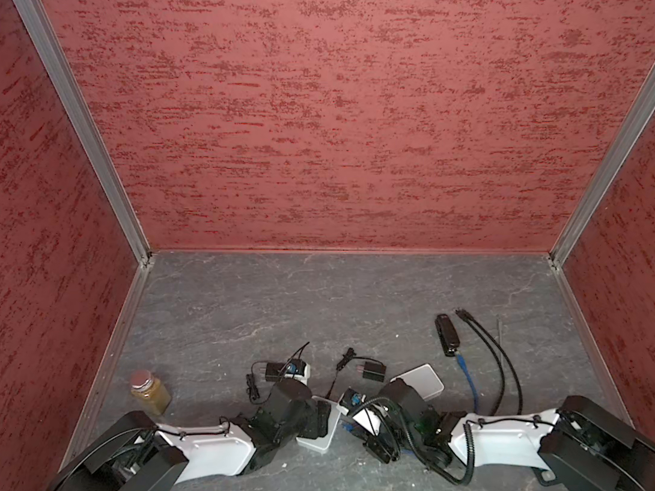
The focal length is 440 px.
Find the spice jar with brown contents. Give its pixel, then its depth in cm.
(152, 392), 86.6 cm
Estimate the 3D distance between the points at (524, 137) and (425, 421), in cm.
69.6
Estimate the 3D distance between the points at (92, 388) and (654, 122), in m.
1.382
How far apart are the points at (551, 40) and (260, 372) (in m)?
0.900
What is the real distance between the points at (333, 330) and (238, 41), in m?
0.647
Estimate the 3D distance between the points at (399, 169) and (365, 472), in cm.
69.1
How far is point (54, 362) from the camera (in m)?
0.883
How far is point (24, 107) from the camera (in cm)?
79.5
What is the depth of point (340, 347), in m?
1.041
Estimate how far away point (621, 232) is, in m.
1.029
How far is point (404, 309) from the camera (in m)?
1.119
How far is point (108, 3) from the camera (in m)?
0.792
